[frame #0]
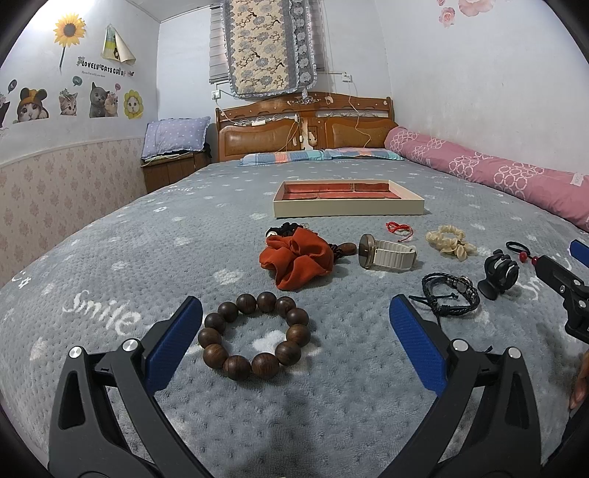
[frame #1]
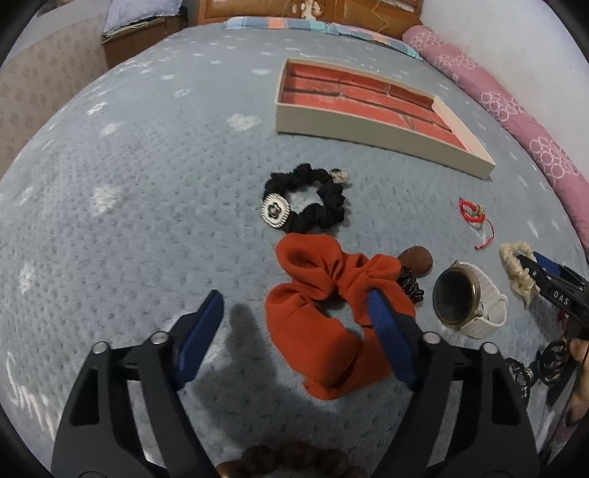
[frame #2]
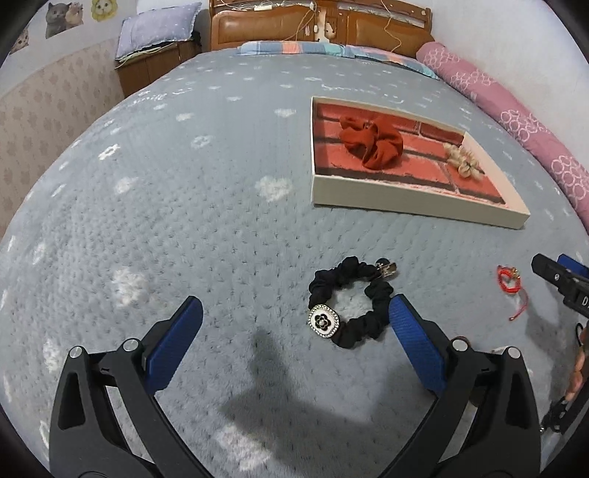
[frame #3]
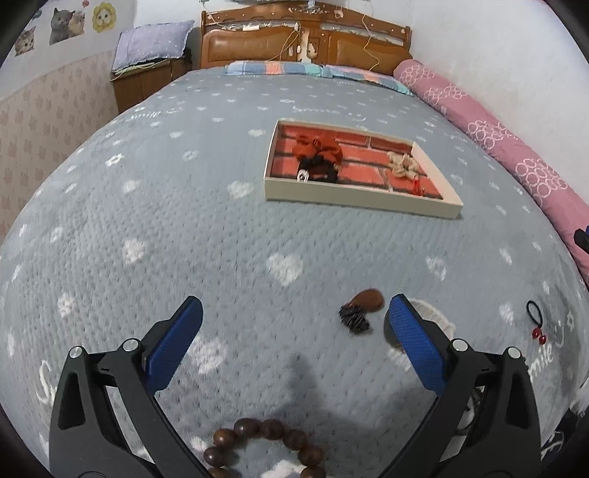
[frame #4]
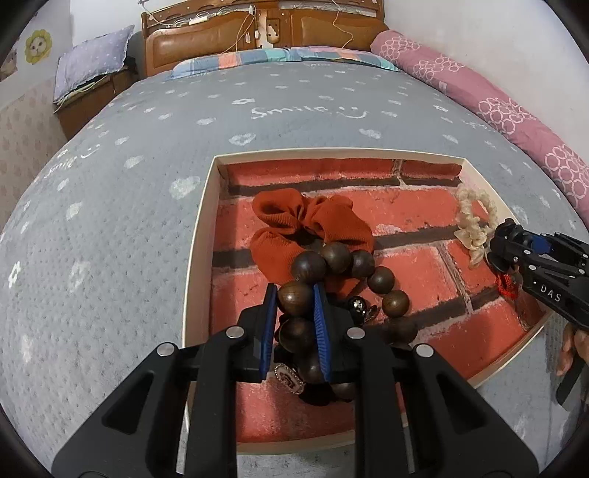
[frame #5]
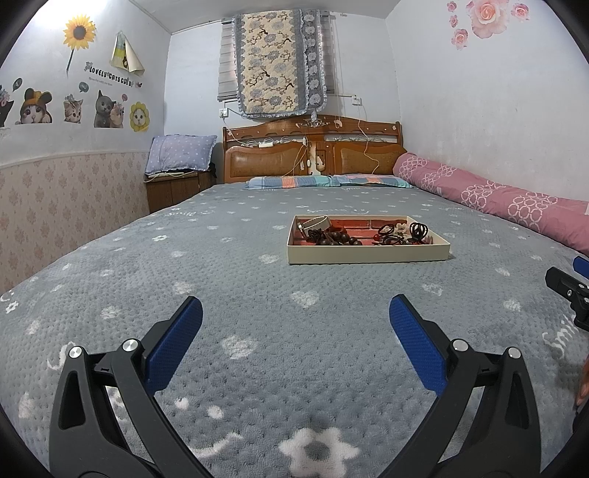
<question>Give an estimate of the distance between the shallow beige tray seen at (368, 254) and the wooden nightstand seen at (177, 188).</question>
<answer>187.8 cm</answer>
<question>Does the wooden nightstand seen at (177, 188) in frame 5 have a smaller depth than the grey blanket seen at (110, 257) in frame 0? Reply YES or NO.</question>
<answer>NO</answer>
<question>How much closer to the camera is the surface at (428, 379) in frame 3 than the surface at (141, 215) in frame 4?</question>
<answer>14.8 cm</answer>
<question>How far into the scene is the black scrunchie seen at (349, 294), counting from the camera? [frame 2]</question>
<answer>16.6 cm</answer>
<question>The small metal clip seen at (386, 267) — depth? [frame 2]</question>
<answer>16.9 cm</answer>
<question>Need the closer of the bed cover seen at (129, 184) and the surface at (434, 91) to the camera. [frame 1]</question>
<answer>The bed cover seen at (129, 184)</answer>
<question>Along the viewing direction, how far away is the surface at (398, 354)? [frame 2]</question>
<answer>13.6 cm</answer>
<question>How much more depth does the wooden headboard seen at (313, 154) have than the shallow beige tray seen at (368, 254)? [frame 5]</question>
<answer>159.5 cm</answer>
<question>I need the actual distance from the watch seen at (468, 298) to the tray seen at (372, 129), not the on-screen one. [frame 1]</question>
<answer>19.2 cm</answer>
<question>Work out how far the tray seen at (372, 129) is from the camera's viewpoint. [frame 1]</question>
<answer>22.0 cm</answer>
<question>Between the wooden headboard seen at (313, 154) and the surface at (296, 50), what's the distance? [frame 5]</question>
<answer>115.2 cm</answer>
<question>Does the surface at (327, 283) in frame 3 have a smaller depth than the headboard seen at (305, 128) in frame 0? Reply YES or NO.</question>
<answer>YES</answer>
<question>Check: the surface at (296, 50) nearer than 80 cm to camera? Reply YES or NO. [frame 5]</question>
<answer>NO</answer>
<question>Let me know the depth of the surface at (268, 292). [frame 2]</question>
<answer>16.5 cm</answer>
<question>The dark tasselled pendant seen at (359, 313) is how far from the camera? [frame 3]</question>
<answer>19.5 cm</answer>
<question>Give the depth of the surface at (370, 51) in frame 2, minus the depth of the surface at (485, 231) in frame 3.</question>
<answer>73.2 cm</answer>
